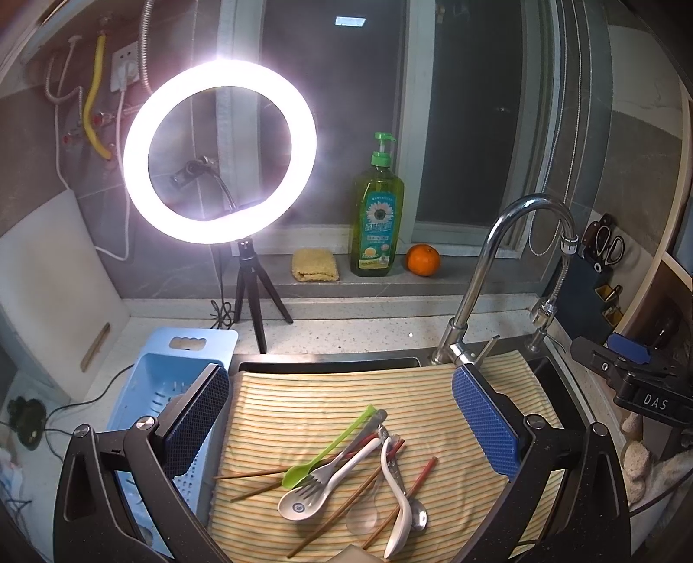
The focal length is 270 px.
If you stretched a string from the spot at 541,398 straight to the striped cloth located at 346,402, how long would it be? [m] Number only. 0.357
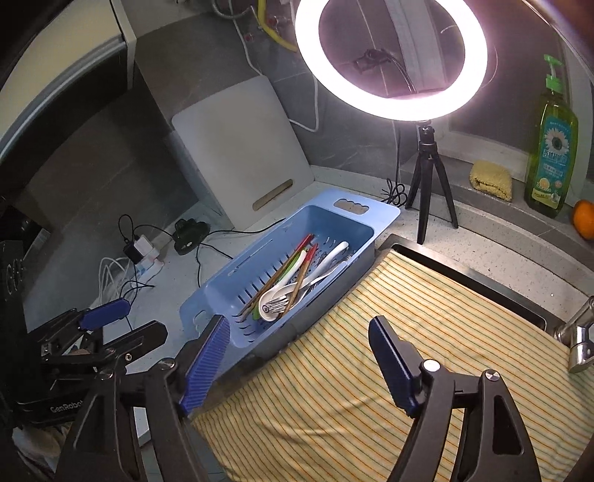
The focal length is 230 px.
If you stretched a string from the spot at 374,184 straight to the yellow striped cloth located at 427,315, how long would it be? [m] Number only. 0.350
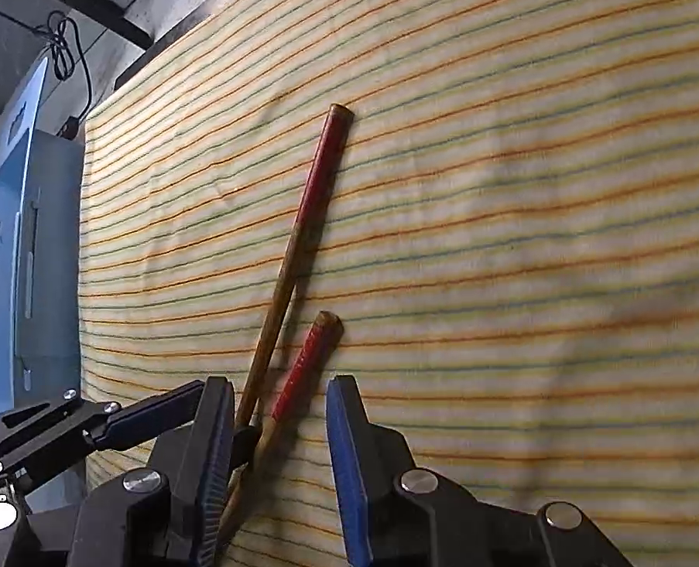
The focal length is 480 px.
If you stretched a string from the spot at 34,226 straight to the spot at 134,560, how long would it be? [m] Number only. 0.331
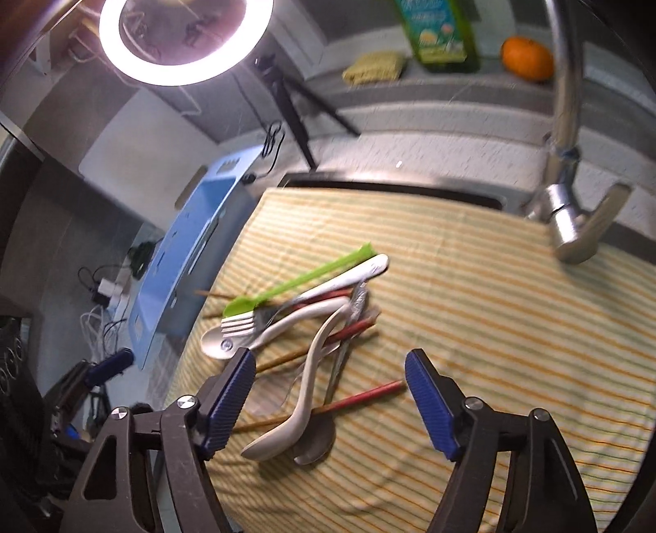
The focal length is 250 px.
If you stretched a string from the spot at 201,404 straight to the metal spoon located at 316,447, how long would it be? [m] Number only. 0.145
